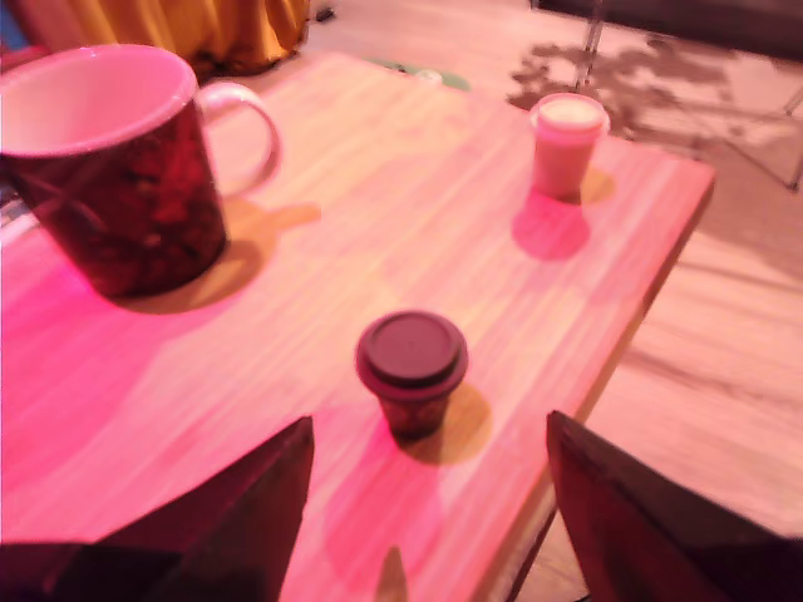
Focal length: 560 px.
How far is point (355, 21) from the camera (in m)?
2.13
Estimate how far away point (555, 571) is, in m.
0.86
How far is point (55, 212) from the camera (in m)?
0.21
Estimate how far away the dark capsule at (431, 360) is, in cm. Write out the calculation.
Physical size: about 3.3 cm
Opposite edges: (374, 394), (464, 341)
Size in the image = sqrt((464 - 374)^2 + (394 - 341)^2) = 104 px
Depth = focal length * physical size / size in the image = 560 * 3.3 / 104 = 17.8 cm
